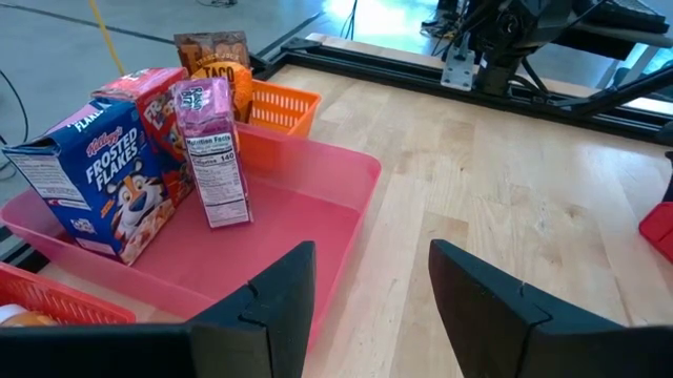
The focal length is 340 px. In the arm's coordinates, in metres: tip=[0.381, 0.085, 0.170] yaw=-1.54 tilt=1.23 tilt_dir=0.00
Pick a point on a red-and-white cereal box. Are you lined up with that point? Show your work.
Red-and-white cereal box: at (147, 106)
Spot straight below the gripper: below the image
Offset right in the image ≈ -0.163 m
Offset up in the image ≈ 0.184 m
Image right, in the arm's axes = (cos(yaw), sin(yaw)) = (cos(-1.54), sin(-1.54)) = (0.031, -1.000)
Image up, in the arm's axes = (-sin(yaw), cos(yaw)) = (1.000, 0.031)
Move = offset right * image right + offset up * image up = -0.163 * (0.031, -1.000) + 0.184 * (1.000, 0.031) = (0.179, 0.169) m
Target = tip + move = (0.381, 0.085) + (0.179, 0.169) = (0.560, 0.254) m
Distance to move = sqrt(0.179^2 + 0.169^2) = 0.246 m
Lined up (within 0.02 m)? 0.246 >= 0.02, so no
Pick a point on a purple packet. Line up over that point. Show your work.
Purple packet: at (210, 152)
Spot straight below the gripper: below the image
Offset right in the image ≈ -0.104 m
Offset up in the image ≈ 0.148 m
Image right, in the arm's axes = (cos(yaw), sin(yaw)) = (cos(-1.54), sin(-1.54)) = (0.031, -1.000)
Image up, in the arm's axes = (-sin(yaw), cos(yaw)) = (1.000, 0.031)
Move = offset right * image right + offset up * image up = -0.104 * (0.031, -1.000) + 0.148 * (1.000, 0.031) = (0.145, 0.109) m
Target = tip + move = (0.381, 0.085) + (0.145, 0.109) = (0.526, 0.194) m
Distance to move = sqrt(0.145^2 + 0.109^2) = 0.181 m
Lined up already (within 0.02 m)? 0.181 >= 0.02, so no
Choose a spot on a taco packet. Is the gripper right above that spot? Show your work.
Taco packet: at (216, 63)
Spot straight below the gripper: below the image
Offset right in the image ≈ -0.149 m
Offset up in the image ≈ 0.325 m
Image right, in the arm's axes = (cos(yaw), sin(yaw)) = (cos(-1.54), sin(-1.54)) = (0.031, -1.000)
Image up, in the arm's axes = (-sin(yaw), cos(yaw)) = (1.000, 0.031)
Move = offset right * image right + offset up * image up = -0.149 * (0.031, -1.000) + 0.325 * (1.000, 0.031) = (0.320, 0.159) m
Target = tip + move = (0.381, 0.085) + (0.320, 0.159) = (0.701, 0.244) m
Distance to move = sqrt(0.320^2 + 0.159^2) = 0.357 m
Lined up (within 0.02 m)? 0.357 >= 0.02, so no
